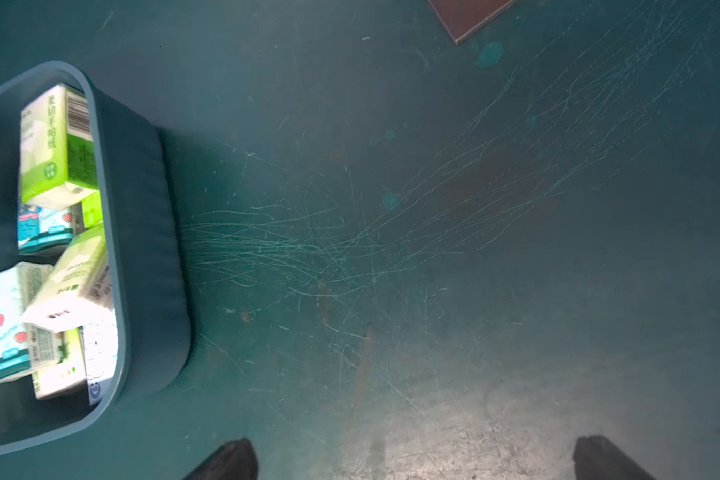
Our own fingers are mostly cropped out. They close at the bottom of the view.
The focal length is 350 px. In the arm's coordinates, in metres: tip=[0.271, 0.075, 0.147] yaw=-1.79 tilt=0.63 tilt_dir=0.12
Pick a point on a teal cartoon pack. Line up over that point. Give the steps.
Teal cartoon pack: at (16, 347)
Going straight down, the gripper lands at: (458, 379)
Error right in the picture ≈ -0.310 m
Error up in the picture ≈ 0.016 m
Picture right, in the arm's axes = (cos(yaw), sin(yaw)) = (cos(-1.79), sin(-1.79)) = (-0.217, -0.976)
Picture up, in the arm's axes = (-sin(yaw), cos(yaw)) = (0.976, -0.217)
Move = error right × picture right + error up × picture up = -0.310 × (-0.217, -0.976) + 0.016 × (0.976, -0.217) = (0.083, 0.299) m
New position = tip + move = (0.271, 0.075) + (0.083, 0.299) = (0.354, 0.374) m
Distance to move = √(0.083² + 0.299²) = 0.310 m
Lined up before moving (within 0.02 m)? 0.310 ≥ 0.02, so no
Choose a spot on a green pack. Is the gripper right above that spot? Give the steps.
Green pack: at (58, 175)
Going straight down, the gripper lands at: (458, 379)
Error right in the picture ≈ -0.280 m
Error up in the picture ≈ 0.131 m
Picture right, in the arm's axes = (cos(yaw), sin(yaw)) = (cos(-1.79), sin(-1.79)) = (-0.217, -0.976)
Picture up, in the arm's axes = (-sin(yaw), cos(yaw)) = (0.976, -0.217)
Move = error right × picture right + error up × picture up = -0.280 × (-0.217, -0.976) + 0.131 × (0.976, -0.217) = (0.189, 0.245) m
New position = tip + move = (0.271, 0.075) + (0.189, 0.245) = (0.460, 0.320) m
Distance to move = √(0.189² + 0.245²) = 0.309 m
Lined up (within 0.02 m)? 0.309 ≥ 0.02, so no
